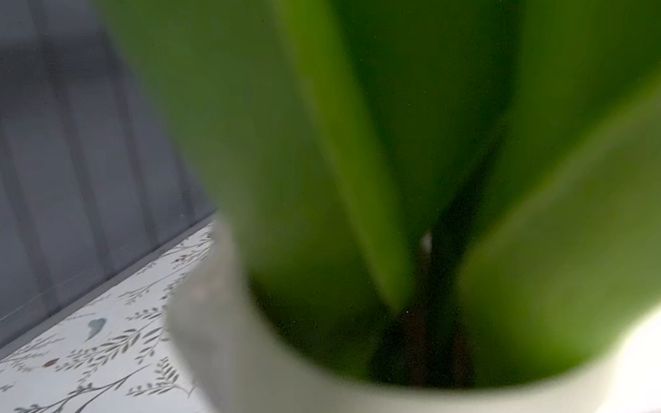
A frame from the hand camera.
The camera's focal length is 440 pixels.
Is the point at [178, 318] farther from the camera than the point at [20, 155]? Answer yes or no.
No.
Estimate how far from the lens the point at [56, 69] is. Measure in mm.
459 mm.
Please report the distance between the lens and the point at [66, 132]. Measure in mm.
474 mm.
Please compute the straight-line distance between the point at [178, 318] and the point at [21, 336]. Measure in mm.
447 mm.
